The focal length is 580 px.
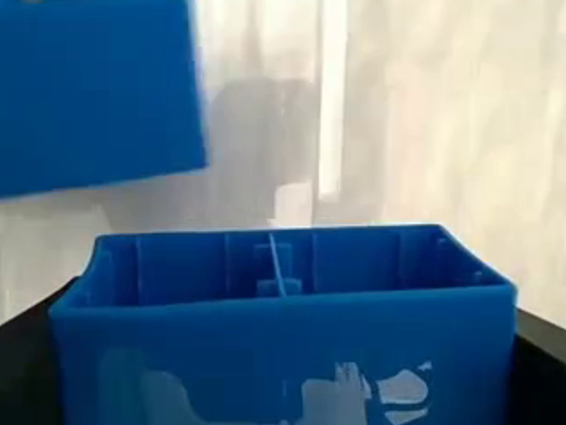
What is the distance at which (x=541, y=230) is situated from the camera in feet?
0.634

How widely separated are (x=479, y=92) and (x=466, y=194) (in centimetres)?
3.0

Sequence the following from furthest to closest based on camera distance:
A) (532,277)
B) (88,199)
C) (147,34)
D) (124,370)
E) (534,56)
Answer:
(532,277), (534,56), (88,199), (147,34), (124,370)

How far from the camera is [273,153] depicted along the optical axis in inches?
6.47

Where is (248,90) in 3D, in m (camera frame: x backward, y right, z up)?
(-0.158, -0.010, 0.033)

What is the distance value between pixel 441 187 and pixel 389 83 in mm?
36

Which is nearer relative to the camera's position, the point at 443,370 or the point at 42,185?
the point at 443,370

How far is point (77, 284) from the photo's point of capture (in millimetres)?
86

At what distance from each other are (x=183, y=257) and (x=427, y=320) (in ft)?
0.153

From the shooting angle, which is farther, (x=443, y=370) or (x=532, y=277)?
(x=532, y=277)

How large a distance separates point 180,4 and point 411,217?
0.099 metres

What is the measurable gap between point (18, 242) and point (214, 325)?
9.9 cm

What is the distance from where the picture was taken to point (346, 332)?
3.19 inches

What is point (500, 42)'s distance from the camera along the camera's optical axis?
0.172 m

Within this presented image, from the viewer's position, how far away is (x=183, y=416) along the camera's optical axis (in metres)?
0.080

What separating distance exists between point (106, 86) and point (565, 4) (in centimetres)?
13.3

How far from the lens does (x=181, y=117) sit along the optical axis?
12.1cm

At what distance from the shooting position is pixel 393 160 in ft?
0.571

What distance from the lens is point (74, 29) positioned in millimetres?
110

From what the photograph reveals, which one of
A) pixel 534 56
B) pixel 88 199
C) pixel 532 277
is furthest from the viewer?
pixel 532 277

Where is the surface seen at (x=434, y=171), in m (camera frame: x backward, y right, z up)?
(-0.178, 0.044, 0.012)

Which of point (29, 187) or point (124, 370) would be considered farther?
point (29, 187)

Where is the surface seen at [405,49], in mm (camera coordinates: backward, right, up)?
(-166, 33, 45)
